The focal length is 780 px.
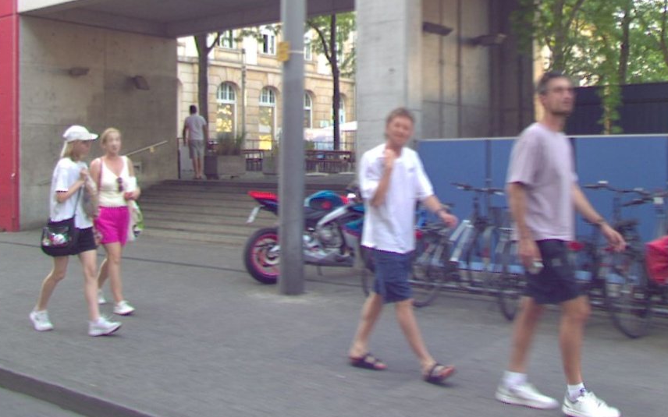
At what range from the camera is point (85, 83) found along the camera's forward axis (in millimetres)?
16297

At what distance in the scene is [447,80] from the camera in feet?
36.7

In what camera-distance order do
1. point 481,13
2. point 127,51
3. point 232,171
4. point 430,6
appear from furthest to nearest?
point 232,171
point 127,51
point 481,13
point 430,6

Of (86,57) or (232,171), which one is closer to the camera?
(86,57)

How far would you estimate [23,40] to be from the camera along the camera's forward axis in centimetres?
1515

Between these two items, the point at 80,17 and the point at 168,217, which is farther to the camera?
the point at 80,17

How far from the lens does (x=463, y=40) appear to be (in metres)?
11.5

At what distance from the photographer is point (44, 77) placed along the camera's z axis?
15556 millimetres

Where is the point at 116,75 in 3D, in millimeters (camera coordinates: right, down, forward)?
(-4750, -2841, 16884)

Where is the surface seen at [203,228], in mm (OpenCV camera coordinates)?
(-2267, 336, 13609)

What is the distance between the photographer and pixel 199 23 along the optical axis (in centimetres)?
1712

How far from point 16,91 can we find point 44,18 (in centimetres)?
158

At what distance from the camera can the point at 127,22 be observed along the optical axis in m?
17.0

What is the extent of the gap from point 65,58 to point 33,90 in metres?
0.97

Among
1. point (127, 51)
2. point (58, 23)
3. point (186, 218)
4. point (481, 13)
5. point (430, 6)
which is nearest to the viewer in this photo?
point (430, 6)

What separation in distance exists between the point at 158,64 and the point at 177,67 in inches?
23.6

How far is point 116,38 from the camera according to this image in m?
16.8

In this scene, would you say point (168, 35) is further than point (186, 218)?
Yes

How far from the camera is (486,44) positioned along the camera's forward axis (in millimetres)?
11935

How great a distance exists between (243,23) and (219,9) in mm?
585

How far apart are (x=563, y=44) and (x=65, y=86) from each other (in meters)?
10.2

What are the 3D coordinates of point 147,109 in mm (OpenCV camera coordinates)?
(-4212, -2187, 17545)

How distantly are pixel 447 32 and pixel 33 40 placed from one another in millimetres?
9032
